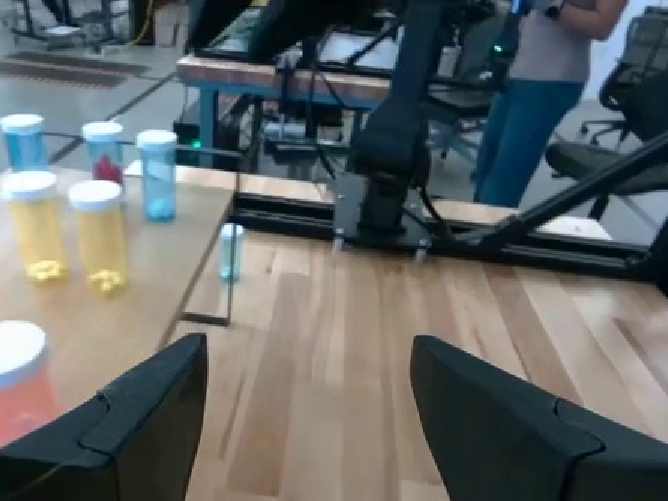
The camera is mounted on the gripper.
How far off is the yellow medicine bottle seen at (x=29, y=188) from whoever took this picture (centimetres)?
Approximately 25.7 cm.
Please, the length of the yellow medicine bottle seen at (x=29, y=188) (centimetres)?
Approximately 6.4 cm.
